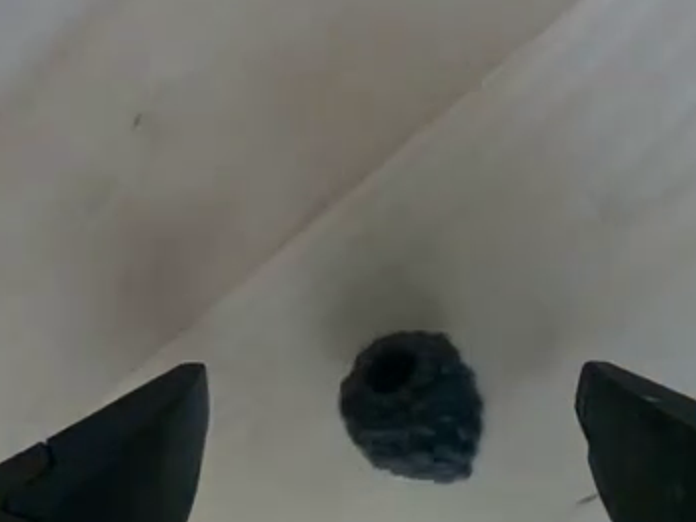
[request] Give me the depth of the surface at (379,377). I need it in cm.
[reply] It's about 10.5 centimeters away.
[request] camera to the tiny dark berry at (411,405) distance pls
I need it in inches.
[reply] I'd say 4.0 inches.
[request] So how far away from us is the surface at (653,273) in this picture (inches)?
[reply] About 4.4 inches from the camera.
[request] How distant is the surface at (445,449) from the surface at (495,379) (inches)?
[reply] ~0.8 inches
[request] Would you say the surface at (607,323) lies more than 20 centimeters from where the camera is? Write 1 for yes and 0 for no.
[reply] 0
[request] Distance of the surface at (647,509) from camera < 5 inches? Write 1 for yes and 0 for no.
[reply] 1
